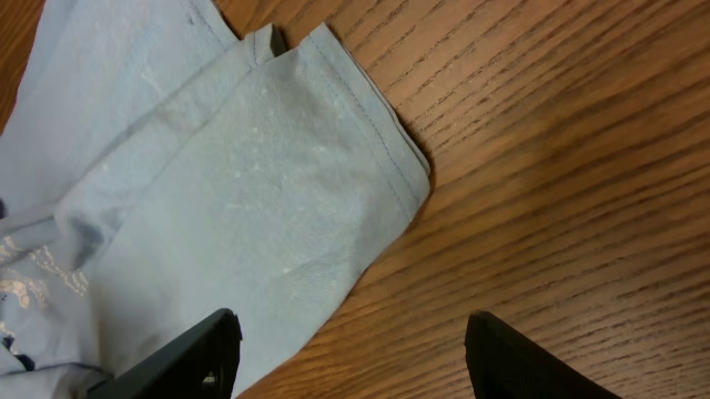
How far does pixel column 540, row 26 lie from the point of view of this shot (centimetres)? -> About 13.5 cm.
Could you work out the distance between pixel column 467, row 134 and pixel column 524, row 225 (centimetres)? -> About 4.5 cm.
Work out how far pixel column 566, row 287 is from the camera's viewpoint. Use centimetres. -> About 15.0 cm.
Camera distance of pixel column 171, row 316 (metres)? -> About 0.241 m.
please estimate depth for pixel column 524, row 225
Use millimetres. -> About 151 mm.
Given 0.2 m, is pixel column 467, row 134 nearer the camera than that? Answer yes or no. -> Yes.
